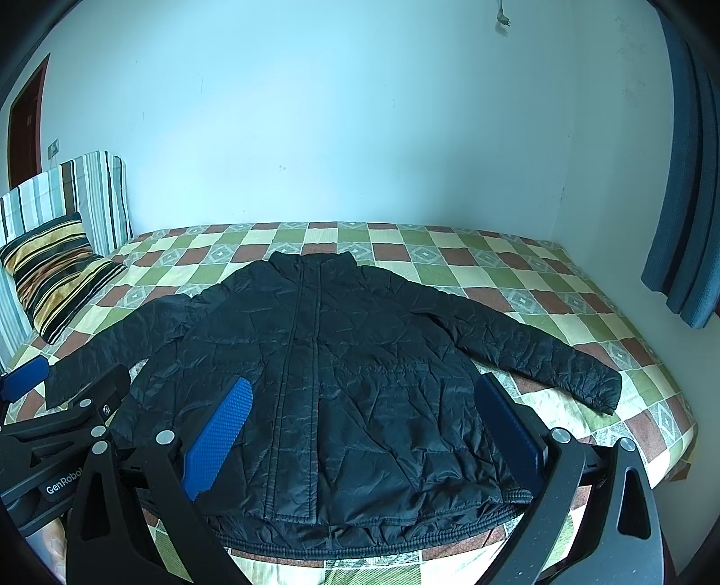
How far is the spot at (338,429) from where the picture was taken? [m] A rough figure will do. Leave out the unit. 0.30
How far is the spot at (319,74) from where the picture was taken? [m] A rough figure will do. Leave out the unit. 0.68
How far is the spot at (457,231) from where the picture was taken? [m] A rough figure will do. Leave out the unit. 0.92
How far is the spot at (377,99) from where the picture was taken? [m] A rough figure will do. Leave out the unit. 0.74
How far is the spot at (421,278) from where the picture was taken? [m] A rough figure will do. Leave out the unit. 0.66
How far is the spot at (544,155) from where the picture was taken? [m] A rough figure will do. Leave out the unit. 0.81
